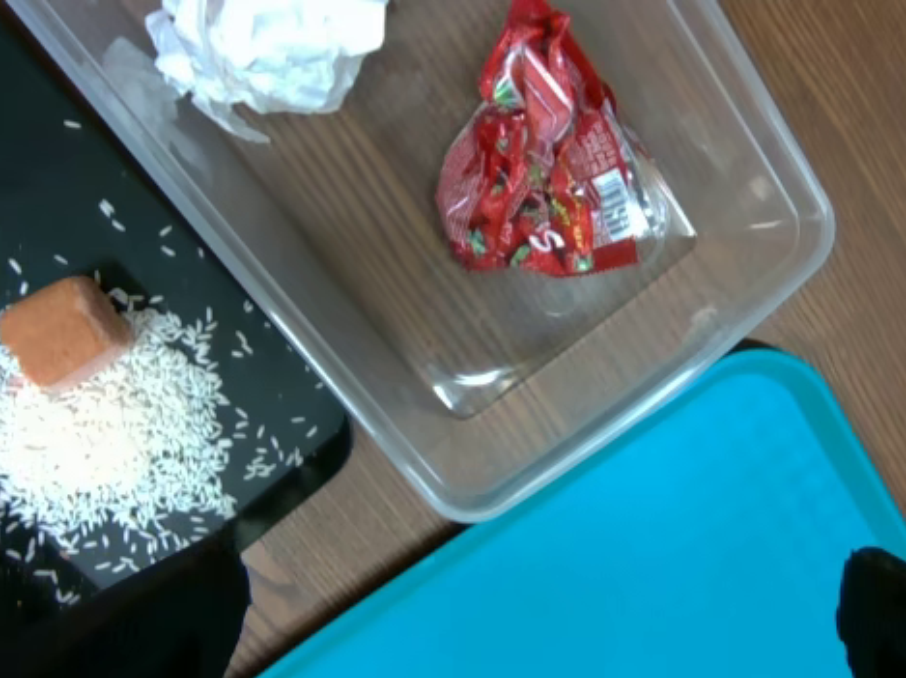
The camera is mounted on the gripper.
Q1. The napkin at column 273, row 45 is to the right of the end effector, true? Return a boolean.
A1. False

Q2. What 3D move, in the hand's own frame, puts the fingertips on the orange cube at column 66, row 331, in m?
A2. Move 0.201 meters to the left, 0.036 meters down and 0.167 meters forward.

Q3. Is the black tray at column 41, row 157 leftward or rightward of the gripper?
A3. For the black tray at column 41, row 157, it's left.

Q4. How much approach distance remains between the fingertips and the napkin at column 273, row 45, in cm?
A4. 16.8 centimeters in the pointing direction.

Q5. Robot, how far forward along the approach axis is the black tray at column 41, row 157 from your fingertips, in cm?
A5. 21.0 centimeters forward.

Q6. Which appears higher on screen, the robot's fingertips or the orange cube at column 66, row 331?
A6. The orange cube at column 66, row 331 is higher in the picture.

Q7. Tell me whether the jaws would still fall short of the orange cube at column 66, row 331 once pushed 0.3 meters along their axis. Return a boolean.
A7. False

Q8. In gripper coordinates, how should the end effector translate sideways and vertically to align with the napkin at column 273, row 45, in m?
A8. To center the napkin at column 273, row 45 on the tool axis, the gripper moves 0.093 meters to the left and 0.072 meters up.

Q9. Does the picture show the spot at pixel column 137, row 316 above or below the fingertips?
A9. The spot at pixel column 137, row 316 appears above the fingertips in the picture.

